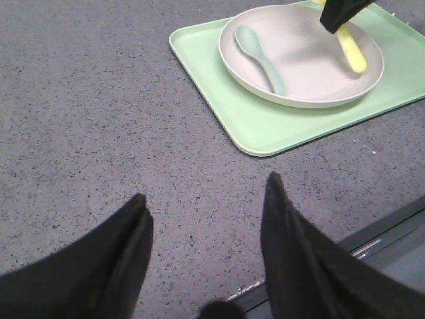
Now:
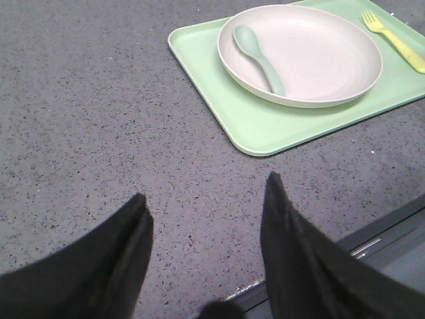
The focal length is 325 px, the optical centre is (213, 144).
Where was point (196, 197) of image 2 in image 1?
[198, 197]
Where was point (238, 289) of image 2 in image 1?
[239, 289]
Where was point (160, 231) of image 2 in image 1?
[161, 231]
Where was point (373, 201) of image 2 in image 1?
[374, 202]
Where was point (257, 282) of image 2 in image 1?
[258, 283]
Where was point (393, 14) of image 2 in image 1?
[394, 15]
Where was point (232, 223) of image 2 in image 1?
[233, 223]
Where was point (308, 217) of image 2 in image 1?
[309, 218]
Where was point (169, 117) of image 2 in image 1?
[170, 117]
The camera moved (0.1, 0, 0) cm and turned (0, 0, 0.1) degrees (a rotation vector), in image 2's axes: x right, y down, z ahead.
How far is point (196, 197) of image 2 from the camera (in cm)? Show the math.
Same point in image 1: (198, 197)
Lens distortion: small
Without the rotation = (198, 197) rotated by (0, 0, -0.1) degrees = (198, 197)
Shift in x = 198 - 196 = 2 px, too small to triangulate
Depth: about 32.8 cm
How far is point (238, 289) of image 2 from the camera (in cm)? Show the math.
Same point in image 1: (239, 289)
Lens distortion: small
Without the rotation = (239, 289) rotated by (0, 0, -0.1) degrees = (239, 289)
Shift in x = 239 - 238 = 1 px, too small to triangulate
Depth: about 27.4 cm
